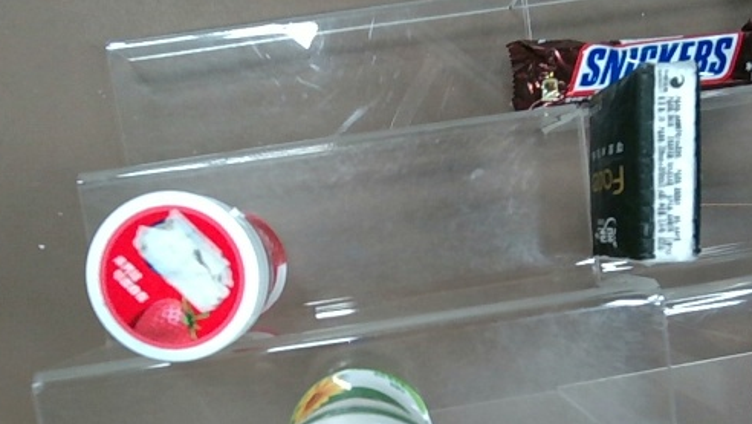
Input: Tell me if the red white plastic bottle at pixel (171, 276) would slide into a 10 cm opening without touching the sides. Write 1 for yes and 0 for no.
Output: 1
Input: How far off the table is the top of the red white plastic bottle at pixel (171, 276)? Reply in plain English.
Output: Its top is 17.3 cm up.
